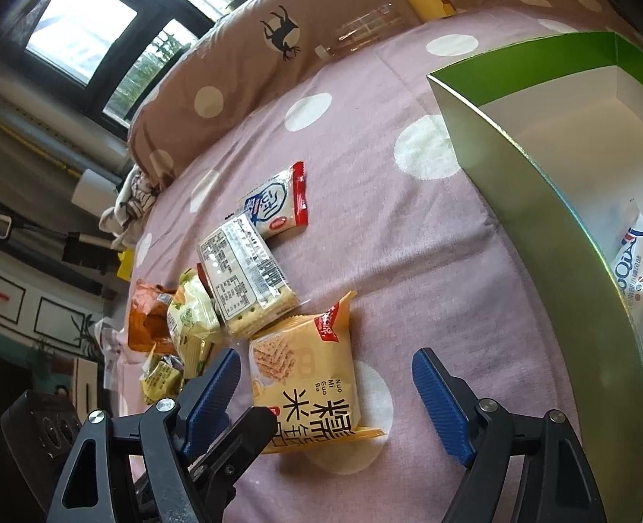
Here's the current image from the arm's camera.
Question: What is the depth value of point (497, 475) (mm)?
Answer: 38 mm

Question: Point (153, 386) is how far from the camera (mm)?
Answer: 186 mm

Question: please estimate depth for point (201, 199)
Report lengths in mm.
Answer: 365 mm

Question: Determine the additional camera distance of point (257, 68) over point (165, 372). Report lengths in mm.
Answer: 199 mm

